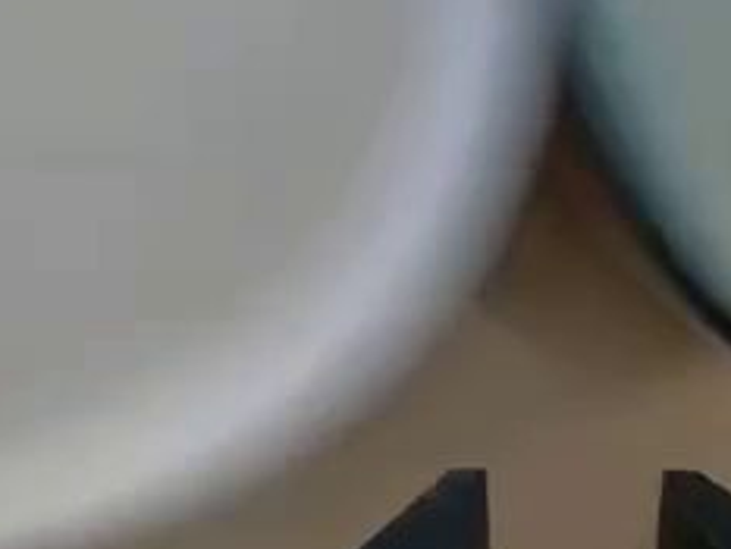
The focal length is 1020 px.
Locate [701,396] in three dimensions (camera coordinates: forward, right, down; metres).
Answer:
(0.396, 0.136, 0.049)

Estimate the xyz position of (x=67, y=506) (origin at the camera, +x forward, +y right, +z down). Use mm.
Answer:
(183, -51, 41)

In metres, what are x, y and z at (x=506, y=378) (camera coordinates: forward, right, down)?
(0.368, 0.052, 0.038)

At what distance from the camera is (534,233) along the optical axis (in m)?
0.370

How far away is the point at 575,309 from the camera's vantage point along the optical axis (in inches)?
14.80

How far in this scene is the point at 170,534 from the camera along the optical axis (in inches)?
13.08

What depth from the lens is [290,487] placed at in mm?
344

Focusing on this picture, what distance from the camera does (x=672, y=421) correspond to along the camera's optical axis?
39.2 centimetres

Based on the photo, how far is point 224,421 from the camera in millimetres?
192

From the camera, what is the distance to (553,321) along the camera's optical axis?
0.373 meters

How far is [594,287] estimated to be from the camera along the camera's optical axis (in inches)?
14.89

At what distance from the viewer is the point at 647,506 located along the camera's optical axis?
1.276 ft
